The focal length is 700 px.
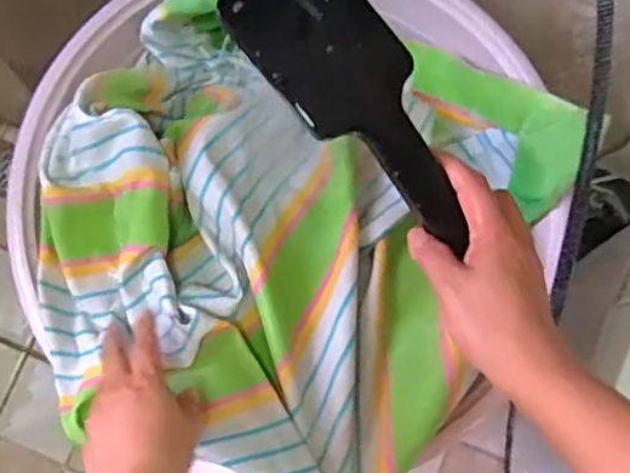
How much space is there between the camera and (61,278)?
2.076ft

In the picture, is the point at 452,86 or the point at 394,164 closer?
the point at 394,164

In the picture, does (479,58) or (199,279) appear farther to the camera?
(479,58)

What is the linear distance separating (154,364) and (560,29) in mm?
612

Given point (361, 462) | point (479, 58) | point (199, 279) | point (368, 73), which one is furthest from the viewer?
point (479, 58)

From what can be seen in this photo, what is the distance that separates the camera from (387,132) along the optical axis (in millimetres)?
438

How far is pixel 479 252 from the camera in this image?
418 millimetres

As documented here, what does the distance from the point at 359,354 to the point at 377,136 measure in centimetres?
24.1

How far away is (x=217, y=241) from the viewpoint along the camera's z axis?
630 millimetres

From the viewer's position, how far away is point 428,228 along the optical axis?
457 mm

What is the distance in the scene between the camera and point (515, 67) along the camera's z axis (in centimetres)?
69.7

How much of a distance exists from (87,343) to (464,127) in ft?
1.434

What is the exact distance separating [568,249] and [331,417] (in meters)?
0.257

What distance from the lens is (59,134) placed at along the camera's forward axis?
0.644 m

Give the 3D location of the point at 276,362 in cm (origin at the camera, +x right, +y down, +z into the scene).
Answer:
(-3.3, 10.5, 59.0)

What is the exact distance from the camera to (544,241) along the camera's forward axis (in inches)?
27.19

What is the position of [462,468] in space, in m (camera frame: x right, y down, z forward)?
(0.247, 0.392, 1.206)

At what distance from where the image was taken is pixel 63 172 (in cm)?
64.3

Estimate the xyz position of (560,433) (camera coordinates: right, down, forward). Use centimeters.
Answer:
(12.9, 10.3, 37.7)

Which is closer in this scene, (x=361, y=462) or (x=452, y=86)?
(x=361, y=462)

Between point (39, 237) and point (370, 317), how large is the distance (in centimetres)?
31.7

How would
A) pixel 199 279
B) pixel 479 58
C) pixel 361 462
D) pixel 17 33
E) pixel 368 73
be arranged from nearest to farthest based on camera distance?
pixel 368 73 < pixel 361 462 < pixel 199 279 < pixel 479 58 < pixel 17 33

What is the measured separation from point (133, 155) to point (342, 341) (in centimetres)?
24.1
